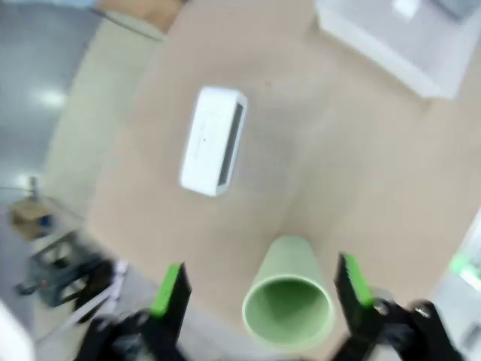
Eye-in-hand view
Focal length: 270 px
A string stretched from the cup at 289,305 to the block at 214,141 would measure two hundred twenty-two millimetres.
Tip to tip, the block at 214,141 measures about one hundred thirty-two millimetres.
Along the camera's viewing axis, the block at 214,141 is three hundred twenty-four millimetres out.
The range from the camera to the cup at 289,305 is three hundred thirteen millimetres.
